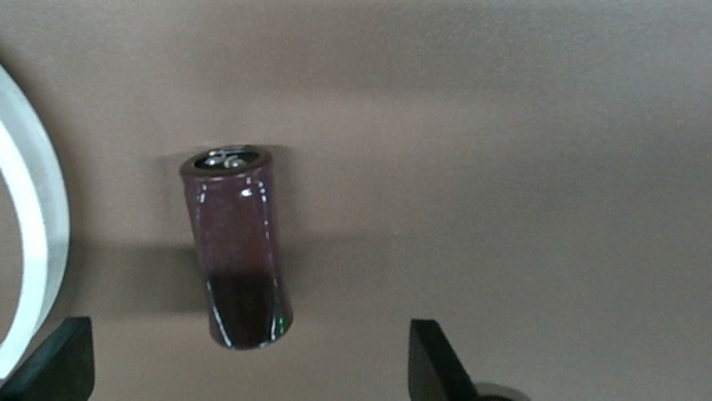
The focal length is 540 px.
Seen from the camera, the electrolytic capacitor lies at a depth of 17 cm.
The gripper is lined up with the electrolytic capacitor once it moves 0 cm left and 3 cm up.
